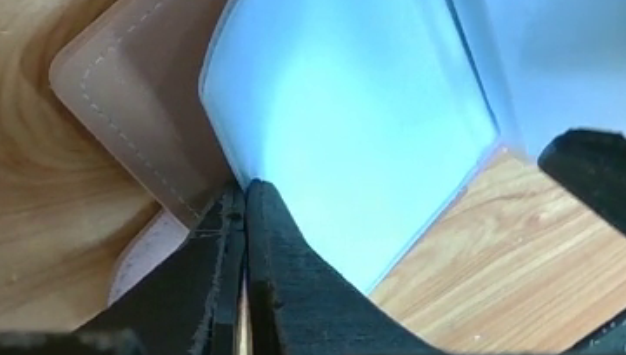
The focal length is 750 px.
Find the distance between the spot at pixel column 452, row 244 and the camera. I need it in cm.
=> 21.2 cm
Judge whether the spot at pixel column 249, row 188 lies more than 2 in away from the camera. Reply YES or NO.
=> YES
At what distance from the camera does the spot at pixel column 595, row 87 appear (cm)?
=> 16.6 cm
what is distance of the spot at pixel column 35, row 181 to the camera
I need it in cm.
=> 12.8 cm
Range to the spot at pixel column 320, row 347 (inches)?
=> 3.0 in
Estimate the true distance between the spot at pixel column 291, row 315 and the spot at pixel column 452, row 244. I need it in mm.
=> 134 mm
